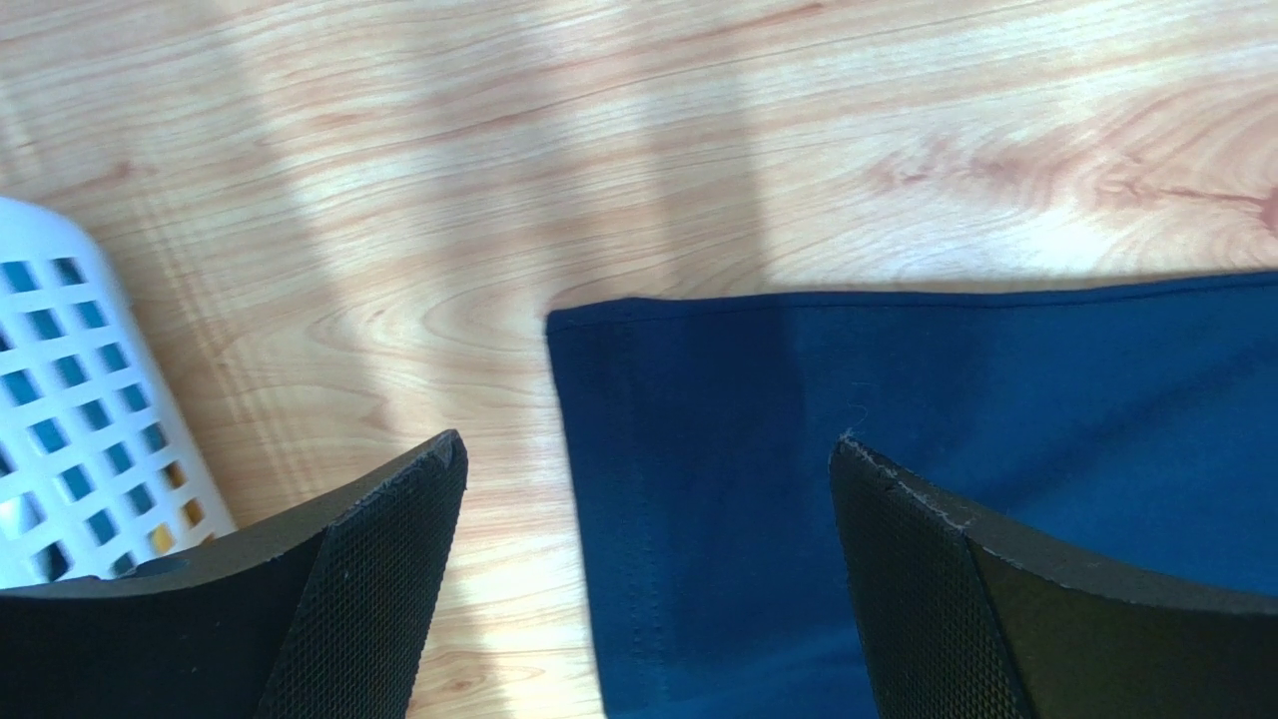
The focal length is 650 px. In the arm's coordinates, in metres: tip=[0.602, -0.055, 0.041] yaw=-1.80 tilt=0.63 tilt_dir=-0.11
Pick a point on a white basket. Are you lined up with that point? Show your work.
White basket: pixel (113, 502)
Going straight down, the gripper lands at: (652, 419)
Error right in the image ≈ -0.112 m
Error up in the image ≈ -0.008 m
Image right, in the arm's axes = (cos(yaw), sin(yaw)) = (cos(-1.80), sin(-1.80)) = (-0.227, -0.974)
Image up, in the arm's axes = (-sin(yaw), cos(yaw)) = (0.974, -0.227)
Move = error right × image right + error up × image up = -0.112 × (-0.227, -0.974) + (-0.008) × (0.974, -0.227) = (0.018, 0.111) m
Goal = tip + move = (0.602, -0.055) + (0.018, 0.111) = (0.620, 0.056) m
Distance to move = √(0.018² + 0.111²) = 0.112 m
Lined up (within 0.02 m)? 0.112 ≥ 0.02, so no
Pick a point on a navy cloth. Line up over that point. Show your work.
Navy cloth: pixel (1075, 405)
Going straight down, the gripper lands at: (652, 419)
Error right in the image ≈ 0.105 m
Error up in the image ≈ 0.008 m
Image right, in the arm's axes = (cos(yaw), sin(yaw)) = (cos(-1.80), sin(-1.80)) = (-0.227, -0.974)
Image up, in the arm's axes = (-sin(yaw), cos(yaw)) = (0.974, -0.227)
Move = error right × image right + error up × image up = 0.105 × (-0.227, -0.974) + 0.008 × (0.974, -0.227) = (-0.016, -0.104) m
Goal = tip + move = (0.602, -0.055) + (-0.016, -0.104) = (0.586, -0.159) m
Distance to move = √((-0.016)² + (-0.104)²) = 0.105 m
Lined up already (within 0.02 m)? 0.105 ≥ 0.02, so no
